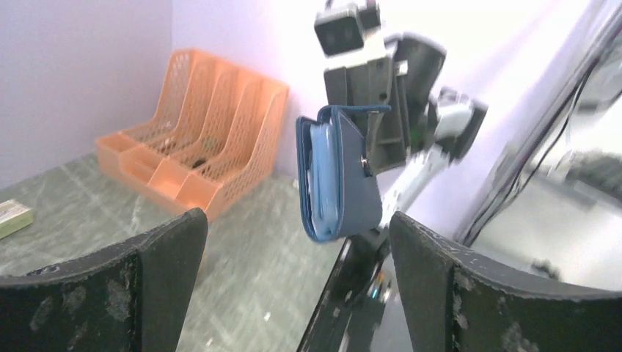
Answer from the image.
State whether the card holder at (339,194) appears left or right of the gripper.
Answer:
Right
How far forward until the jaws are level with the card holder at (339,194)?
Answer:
0.023 metres
